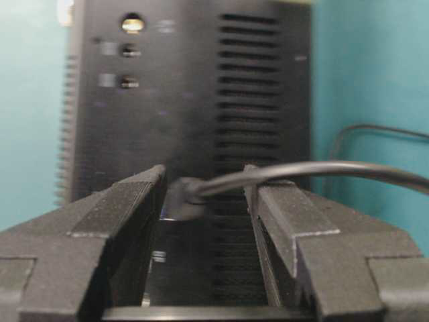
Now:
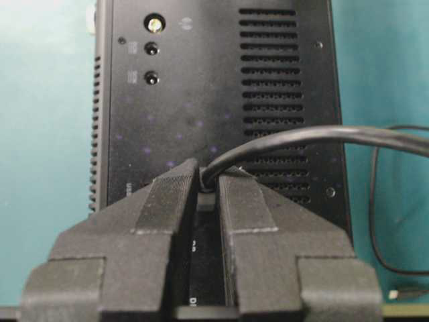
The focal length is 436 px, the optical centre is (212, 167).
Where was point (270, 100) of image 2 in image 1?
[245, 112]
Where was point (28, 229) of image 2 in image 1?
out of view
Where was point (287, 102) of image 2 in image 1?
[263, 115]
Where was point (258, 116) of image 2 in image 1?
[232, 128]
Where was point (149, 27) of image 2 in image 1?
[126, 27]
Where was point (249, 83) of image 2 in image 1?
[225, 93]
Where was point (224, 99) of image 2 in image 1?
[200, 109]
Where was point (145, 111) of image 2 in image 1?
[118, 116]
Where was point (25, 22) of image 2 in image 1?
out of view
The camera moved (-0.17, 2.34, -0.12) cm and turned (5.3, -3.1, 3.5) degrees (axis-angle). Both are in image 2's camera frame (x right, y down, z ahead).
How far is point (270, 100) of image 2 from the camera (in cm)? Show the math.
Same point in image 1: (245, 112)
Lens distortion: small
Without the rotation = (245, 112) rotated by (-5.3, 3.1, -3.5) degrees = (266, 150)
Parallax in y = 150 - 100 = 50 px
Pixels from centre = 150 - 167 = -17 px
Depth = (focal length * move down - pixels from centre * move ahead) / parallax = (436 * 2.34 - (-17) * (-0.12)) / 50 = (1020.24 - 2.04) / 50 = 1018.2 / 50 = 20.4 cm
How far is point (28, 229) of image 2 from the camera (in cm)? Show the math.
Same point in image 1: out of view, so can't triangulate
Depth by eye ≈ 36.2 cm
